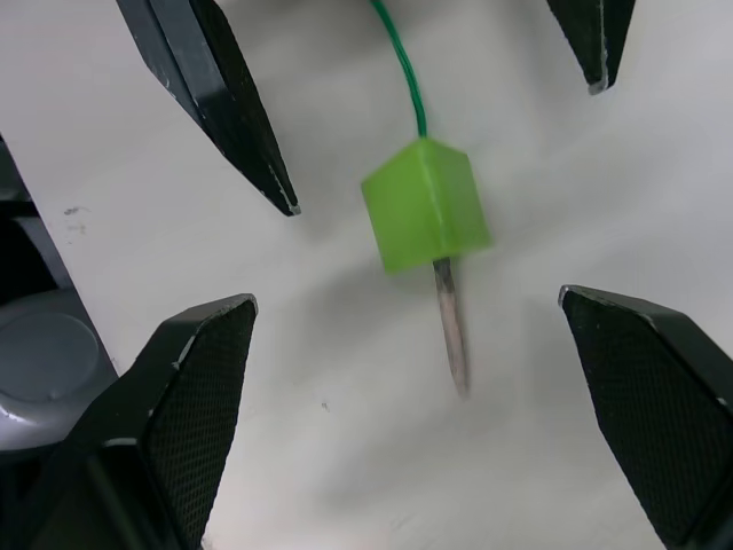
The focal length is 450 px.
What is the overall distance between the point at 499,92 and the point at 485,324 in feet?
0.229

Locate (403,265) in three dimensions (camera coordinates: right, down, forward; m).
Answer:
(0.010, -0.002, 0.127)

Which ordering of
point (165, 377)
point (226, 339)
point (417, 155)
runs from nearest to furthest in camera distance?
point (165, 377)
point (226, 339)
point (417, 155)

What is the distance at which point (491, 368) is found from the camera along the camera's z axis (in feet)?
0.416

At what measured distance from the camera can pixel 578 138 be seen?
0.130 metres

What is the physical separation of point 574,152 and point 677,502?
9.6cm

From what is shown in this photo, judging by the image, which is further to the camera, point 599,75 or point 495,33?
point 495,33

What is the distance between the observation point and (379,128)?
136 millimetres

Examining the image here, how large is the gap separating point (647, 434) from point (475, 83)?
0.106 meters

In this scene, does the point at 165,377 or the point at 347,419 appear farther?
the point at 347,419

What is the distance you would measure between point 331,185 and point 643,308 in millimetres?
89

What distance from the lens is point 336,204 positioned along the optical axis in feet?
0.442

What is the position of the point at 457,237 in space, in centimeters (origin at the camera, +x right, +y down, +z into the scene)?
(2.3, -0.9, 11.5)

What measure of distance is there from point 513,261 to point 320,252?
57 mm

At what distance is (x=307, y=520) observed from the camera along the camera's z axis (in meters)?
0.126

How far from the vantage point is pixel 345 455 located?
128mm

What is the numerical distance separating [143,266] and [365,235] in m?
0.070

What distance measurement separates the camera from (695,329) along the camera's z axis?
69 mm

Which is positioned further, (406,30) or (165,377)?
(406,30)

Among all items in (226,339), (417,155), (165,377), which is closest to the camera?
(165,377)

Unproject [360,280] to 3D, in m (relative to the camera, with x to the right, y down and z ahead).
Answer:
(-0.002, 0.002, 0.133)

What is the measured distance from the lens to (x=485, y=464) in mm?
125

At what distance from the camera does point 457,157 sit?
0.129m
